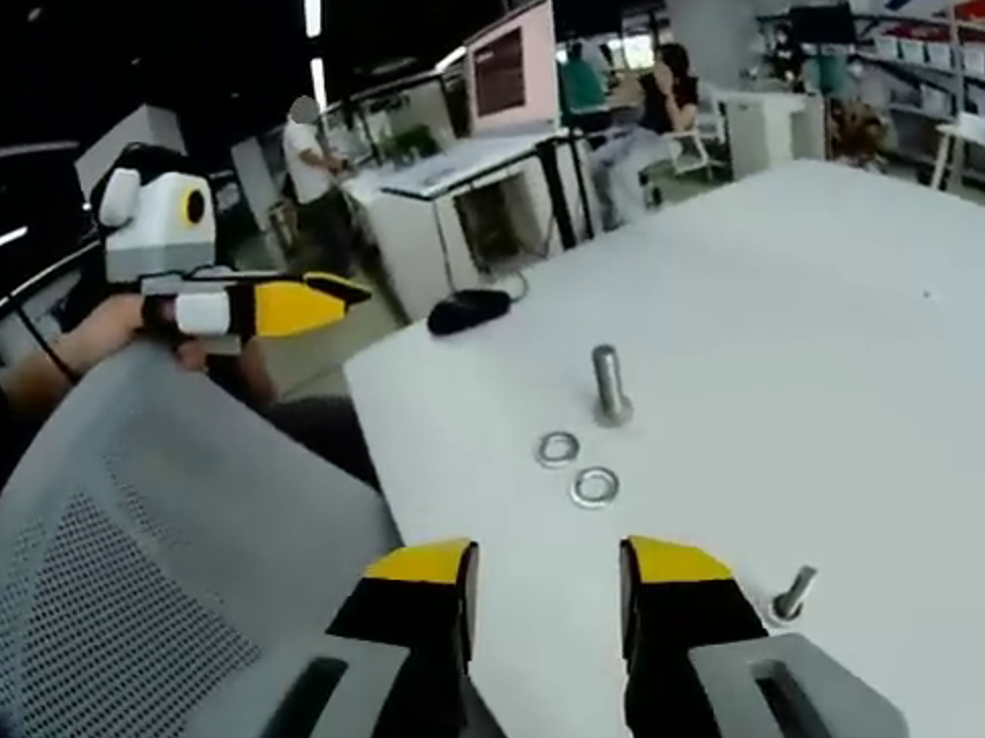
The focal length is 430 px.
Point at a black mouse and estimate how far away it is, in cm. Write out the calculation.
Position in the image: (469, 311)
Endpoints: (428, 322), (509, 295)
Span in pixels = √((509 - 428)² + (322 - 295)²) = 85 px
Real span ≈ 11.1 cm
Depth = focal length · real span / span in pixels = 430 · 11.1 / 85 = 56.2 cm
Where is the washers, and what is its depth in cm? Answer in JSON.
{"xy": [558, 451], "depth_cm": 33.7}
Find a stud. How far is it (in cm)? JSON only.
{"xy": [613, 382], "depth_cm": 32.4}
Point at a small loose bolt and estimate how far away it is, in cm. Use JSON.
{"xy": [793, 591], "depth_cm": 15.7}
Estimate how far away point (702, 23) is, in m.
3.824
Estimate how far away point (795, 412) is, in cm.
29.6
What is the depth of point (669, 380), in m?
0.371
